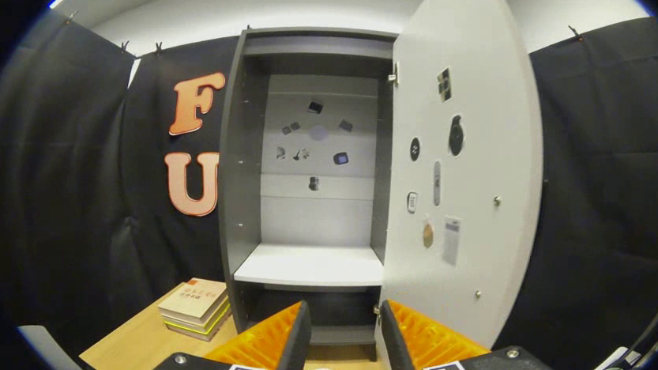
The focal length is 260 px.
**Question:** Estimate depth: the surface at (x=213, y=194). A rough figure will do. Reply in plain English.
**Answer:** Estimated at 75 cm.

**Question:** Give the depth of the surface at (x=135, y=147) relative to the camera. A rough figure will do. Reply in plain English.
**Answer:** Looks like 74 cm.

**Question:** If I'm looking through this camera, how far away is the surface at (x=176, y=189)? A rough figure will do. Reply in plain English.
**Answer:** Its depth is about 75 cm.

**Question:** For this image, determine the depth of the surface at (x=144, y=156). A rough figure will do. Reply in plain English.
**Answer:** About 75 cm.

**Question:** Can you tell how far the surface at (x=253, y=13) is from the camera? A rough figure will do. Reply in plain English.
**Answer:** The surface at (x=253, y=13) sits about 72 cm away.

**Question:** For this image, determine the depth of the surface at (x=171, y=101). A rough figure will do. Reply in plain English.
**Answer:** It's 74 cm away.

